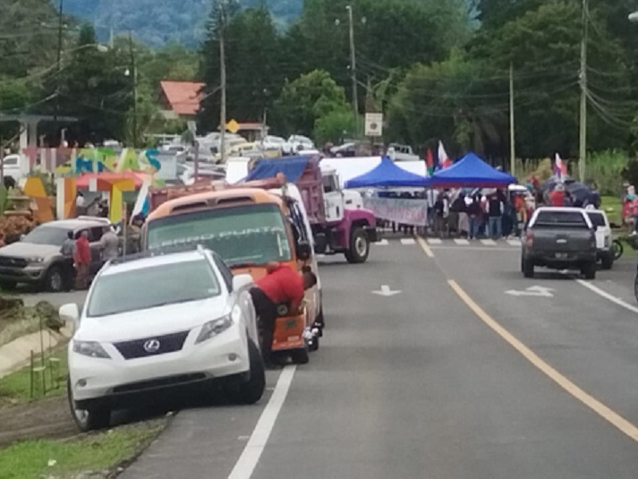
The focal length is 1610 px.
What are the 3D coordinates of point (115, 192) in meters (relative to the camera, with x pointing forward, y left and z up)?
(35.97, 4.55, 1.04)

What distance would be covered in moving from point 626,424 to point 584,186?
43.2m

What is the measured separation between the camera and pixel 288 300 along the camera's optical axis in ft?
67.9

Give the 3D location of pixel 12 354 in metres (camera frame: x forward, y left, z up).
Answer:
(29.28, 5.58, -2.11)

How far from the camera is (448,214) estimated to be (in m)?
61.2

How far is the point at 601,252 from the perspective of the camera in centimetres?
4459

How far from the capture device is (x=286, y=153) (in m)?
79.6

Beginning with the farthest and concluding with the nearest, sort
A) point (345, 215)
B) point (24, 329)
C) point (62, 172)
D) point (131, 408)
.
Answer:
point (62, 172) → point (345, 215) → point (24, 329) → point (131, 408)

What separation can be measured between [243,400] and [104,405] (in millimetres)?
1519

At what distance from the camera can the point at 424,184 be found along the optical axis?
196 feet

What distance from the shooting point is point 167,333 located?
16.2 meters

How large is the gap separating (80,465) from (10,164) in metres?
63.6

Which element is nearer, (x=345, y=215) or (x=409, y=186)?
(x=345, y=215)

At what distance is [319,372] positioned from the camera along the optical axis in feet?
67.8

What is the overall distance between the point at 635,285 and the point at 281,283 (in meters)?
16.4

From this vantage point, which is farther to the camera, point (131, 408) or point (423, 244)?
point (423, 244)

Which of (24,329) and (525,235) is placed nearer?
(24,329)

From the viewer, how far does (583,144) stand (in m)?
72.0

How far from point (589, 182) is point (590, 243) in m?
30.9

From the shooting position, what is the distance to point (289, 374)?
20.2 metres

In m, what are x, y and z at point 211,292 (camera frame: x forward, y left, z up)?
(17.28, 1.16, -0.57)

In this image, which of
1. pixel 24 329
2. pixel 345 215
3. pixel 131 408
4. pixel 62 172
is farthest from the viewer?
pixel 62 172

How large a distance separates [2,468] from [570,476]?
502 centimetres
